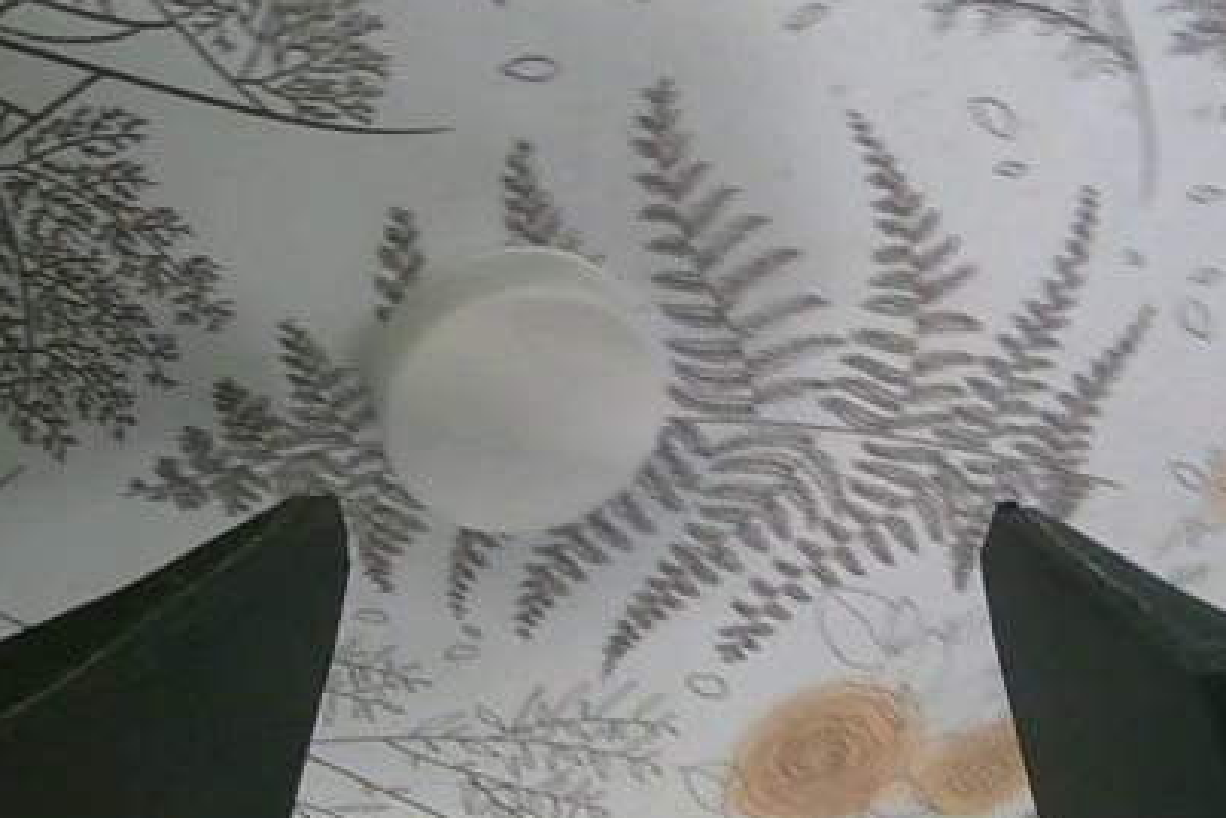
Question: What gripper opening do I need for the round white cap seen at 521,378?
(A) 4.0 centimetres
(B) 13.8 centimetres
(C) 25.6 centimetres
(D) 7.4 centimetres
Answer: A

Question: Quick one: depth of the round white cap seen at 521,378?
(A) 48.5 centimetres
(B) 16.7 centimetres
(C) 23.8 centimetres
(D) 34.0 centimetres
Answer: B

